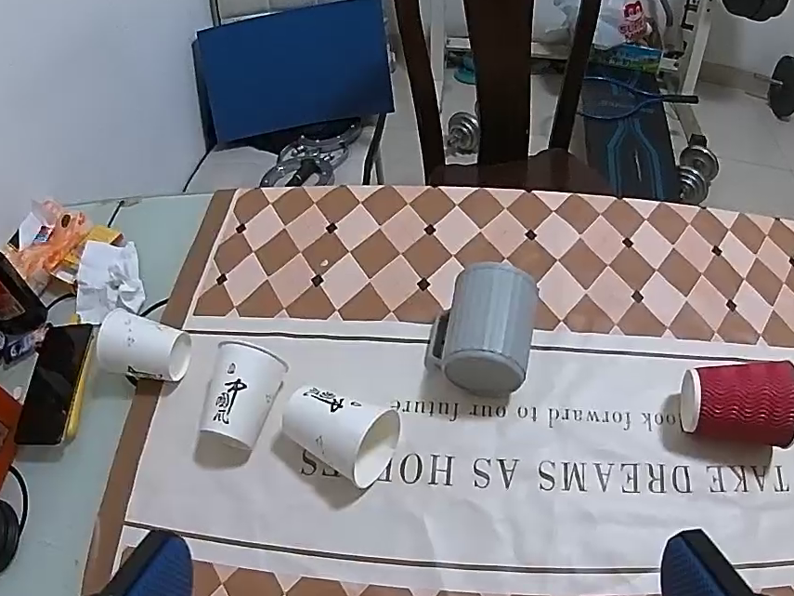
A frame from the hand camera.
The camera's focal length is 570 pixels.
[request] Which way in the image should the white paper cup near x=338, y=430 be dragged so it ends up nearer the grey cup near x=483, y=337, right or left?
[reply] right
[request] After applying np.flipud to the image, which would appear lower, the grey cup near x=483, y=337 or the white paper cup near x=338, y=430?
[reply] the grey cup
[request] If the gripper were directly over the red ribbed paper cup near x=751, y=401 but should be over the white paper cup near x=338, y=430, which way should it shift to correct the error, left or right?
[reply] left
[request] Which would survive longer if the image were gradually cropped from the left: the red ribbed paper cup near x=751, y=401 or the grey cup near x=483, y=337?
[reply] the red ribbed paper cup
